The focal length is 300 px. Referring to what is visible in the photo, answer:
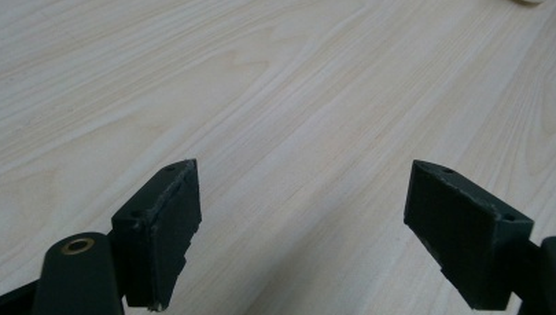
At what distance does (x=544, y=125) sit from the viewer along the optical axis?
0.663 feet

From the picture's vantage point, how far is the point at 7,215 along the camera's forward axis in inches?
5.11

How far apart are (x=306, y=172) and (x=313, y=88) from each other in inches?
2.40

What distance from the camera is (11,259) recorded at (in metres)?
0.122

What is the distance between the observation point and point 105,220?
0.134m

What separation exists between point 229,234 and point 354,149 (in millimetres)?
85

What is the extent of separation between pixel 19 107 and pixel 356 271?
0.191 m

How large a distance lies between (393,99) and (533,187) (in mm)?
96

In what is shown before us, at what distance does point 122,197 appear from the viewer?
0.140 m

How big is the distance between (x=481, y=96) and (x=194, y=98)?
19.5 cm

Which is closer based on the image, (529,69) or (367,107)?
(367,107)

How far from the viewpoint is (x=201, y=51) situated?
7.64 inches

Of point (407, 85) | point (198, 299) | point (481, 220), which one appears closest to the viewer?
point (481, 220)

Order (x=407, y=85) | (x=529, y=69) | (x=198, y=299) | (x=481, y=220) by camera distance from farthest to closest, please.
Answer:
(x=529, y=69) → (x=407, y=85) → (x=198, y=299) → (x=481, y=220)

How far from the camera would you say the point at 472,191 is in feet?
0.252

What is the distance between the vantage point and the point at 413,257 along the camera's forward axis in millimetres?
144

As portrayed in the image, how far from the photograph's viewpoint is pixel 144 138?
0.157 m

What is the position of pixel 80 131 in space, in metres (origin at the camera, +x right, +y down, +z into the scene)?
(-0.103, -0.014, 0.154)

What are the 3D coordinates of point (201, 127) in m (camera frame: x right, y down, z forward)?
(-0.043, -0.017, 0.166)

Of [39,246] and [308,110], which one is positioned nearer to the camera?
[39,246]

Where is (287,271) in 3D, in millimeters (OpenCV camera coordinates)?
(4, 51, 133)

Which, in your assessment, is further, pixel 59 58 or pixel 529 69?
pixel 529 69

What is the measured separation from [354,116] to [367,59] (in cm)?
5.4
